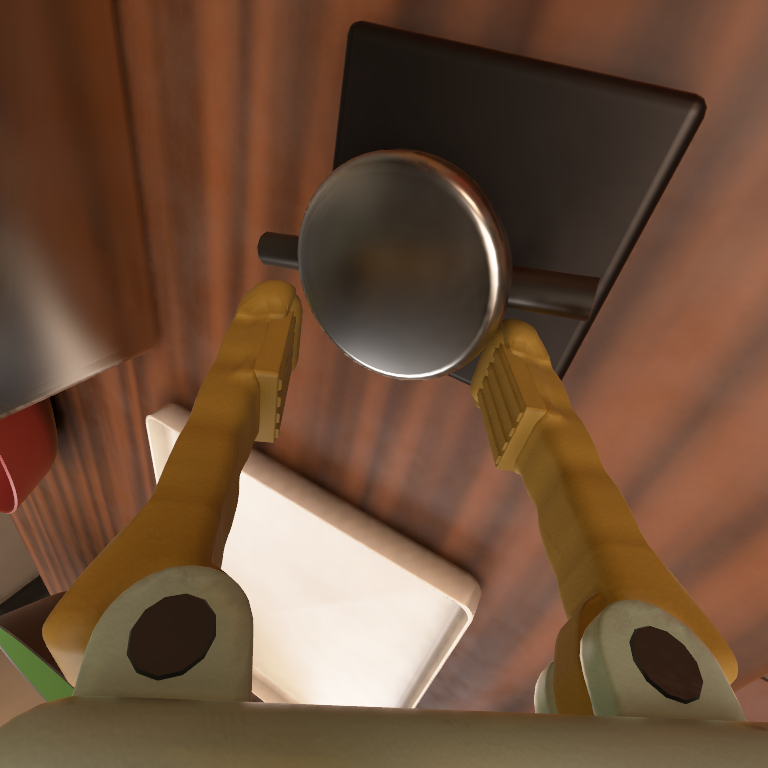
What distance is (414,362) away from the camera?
0.137 metres

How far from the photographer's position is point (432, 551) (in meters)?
0.295

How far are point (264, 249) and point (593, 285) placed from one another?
10.6 centimetres

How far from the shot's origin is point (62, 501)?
0.628m

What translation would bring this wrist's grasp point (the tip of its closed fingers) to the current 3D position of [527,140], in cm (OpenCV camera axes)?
(4.5, -6.8, 0.9)

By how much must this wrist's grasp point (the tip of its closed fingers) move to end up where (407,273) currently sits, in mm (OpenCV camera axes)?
(4, -19, -11)

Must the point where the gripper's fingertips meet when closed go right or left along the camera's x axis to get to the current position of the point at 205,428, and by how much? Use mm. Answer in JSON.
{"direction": "left", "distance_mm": 36}

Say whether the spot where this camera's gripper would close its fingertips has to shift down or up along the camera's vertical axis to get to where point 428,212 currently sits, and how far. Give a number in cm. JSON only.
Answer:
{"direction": "up", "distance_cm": 3.2}

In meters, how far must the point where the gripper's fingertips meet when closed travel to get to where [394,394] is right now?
0.113

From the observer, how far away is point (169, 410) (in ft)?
1.134

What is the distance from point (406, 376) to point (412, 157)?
63mm

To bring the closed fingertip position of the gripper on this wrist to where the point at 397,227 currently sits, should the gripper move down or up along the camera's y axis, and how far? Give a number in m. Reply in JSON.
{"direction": "up", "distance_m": 0.031}

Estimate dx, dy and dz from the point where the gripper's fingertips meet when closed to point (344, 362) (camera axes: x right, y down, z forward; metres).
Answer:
(-0.025, -0.001, 0.118)

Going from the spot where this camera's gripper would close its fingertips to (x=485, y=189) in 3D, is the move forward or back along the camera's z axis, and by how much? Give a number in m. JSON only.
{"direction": "forward", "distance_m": 0.021}

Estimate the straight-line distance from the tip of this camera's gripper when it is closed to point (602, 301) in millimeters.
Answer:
81

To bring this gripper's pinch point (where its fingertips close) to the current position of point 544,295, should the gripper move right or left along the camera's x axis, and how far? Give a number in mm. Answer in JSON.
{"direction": "right", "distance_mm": 40}

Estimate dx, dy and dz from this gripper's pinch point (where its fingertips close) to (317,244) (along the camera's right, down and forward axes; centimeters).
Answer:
(-2.3, -3.1, -0.2)

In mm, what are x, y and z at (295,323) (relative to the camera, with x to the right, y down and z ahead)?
(-25, -17, 122)

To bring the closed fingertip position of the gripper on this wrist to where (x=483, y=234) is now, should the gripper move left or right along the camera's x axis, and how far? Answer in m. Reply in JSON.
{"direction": "right", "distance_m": 0.022}

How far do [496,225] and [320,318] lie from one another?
0.064m
